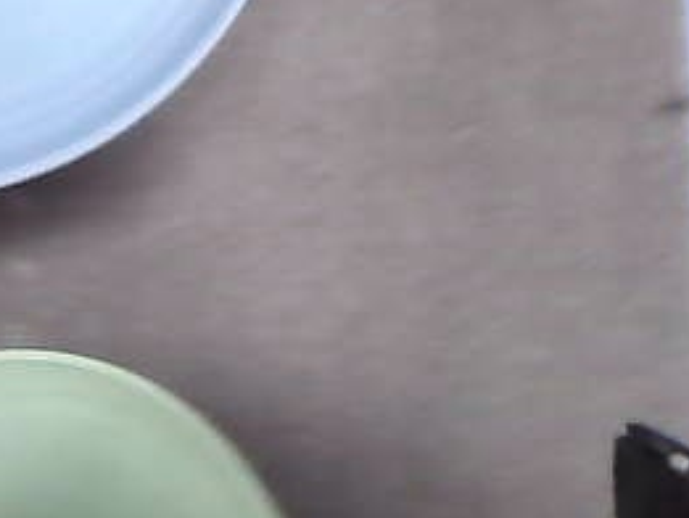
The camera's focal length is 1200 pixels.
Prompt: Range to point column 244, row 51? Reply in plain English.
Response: Its depth is about 405 mm.

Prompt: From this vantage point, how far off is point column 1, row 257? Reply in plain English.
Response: Depth: 406 mm.

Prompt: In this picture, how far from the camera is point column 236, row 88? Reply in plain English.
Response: Approximately 402 mm.

